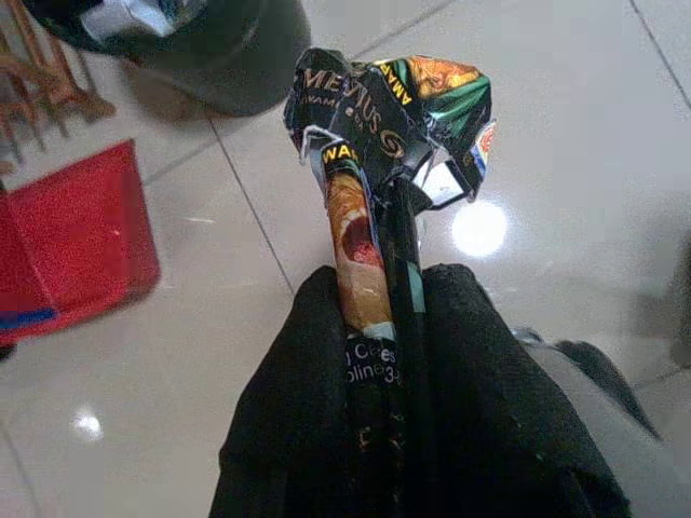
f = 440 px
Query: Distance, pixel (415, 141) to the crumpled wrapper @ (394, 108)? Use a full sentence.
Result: A straight line from pixel (415, 141) to the crumpled wrapper @ (394, 108) would be 1.1 cm long.
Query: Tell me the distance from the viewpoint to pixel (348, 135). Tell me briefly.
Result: Pixel (348, 135) is at a depth of 11.4 cm.
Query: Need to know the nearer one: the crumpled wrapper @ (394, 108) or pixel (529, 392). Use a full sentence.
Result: Comparing how far the crumpled wrapper @ (394, 108) and pixel (529, 392) are from the camera, the nearer is pixel (529, 392).
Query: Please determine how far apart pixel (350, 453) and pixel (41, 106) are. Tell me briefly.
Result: The distance from pixel (350, 453) to pixel (41, 106) is 84.4 cm.
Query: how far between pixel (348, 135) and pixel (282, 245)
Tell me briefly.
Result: Between pixel (348, 135) and pixel (282, 245), the distance is 53.4 cm.
